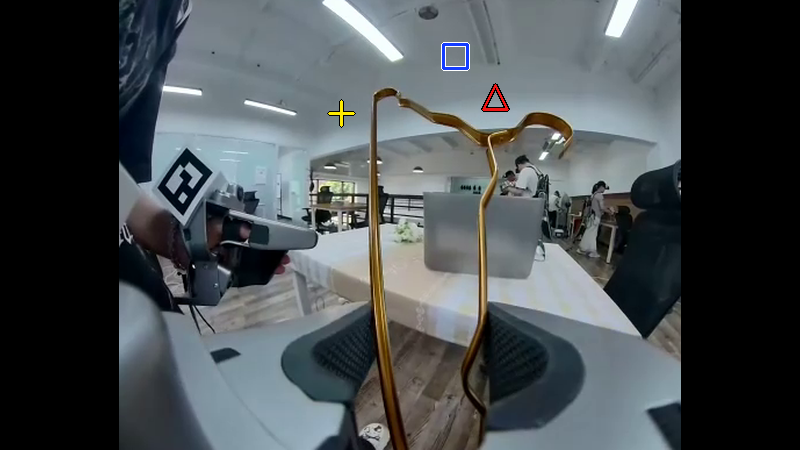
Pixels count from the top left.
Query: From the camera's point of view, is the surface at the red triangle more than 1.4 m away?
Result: yes
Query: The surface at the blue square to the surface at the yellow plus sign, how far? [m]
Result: approximately 3.37 m
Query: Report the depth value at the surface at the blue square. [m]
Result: approximately 2.39 m
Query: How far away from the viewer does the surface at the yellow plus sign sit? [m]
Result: approximately 4.42 m
